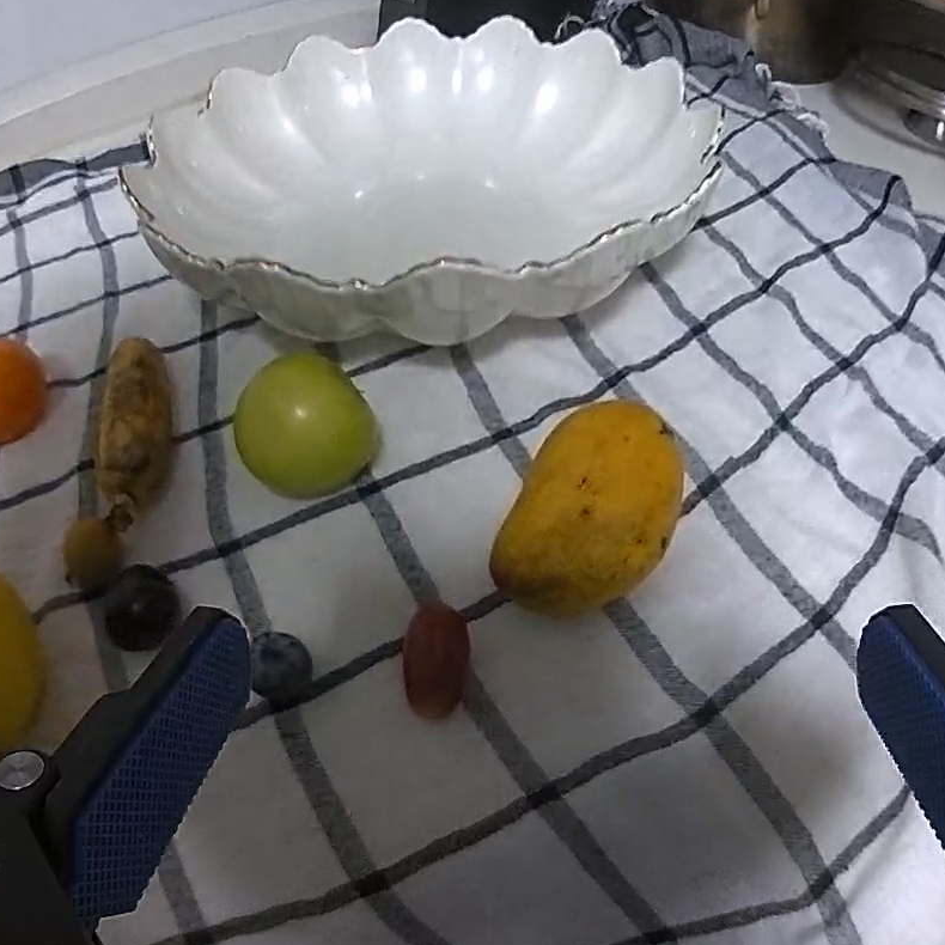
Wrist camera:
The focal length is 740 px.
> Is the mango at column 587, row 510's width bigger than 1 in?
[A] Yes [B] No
[A] Yes
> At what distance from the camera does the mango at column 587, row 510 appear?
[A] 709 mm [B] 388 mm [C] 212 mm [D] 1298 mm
[C] 212 mm
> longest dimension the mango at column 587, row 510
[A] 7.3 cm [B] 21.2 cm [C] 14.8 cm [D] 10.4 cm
[A] 7.3 cm
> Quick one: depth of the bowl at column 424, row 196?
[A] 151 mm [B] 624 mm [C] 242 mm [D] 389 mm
[D] 389 mm
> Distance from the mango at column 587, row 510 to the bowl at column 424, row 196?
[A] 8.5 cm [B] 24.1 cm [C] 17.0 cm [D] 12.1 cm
[B] 24.1 cm
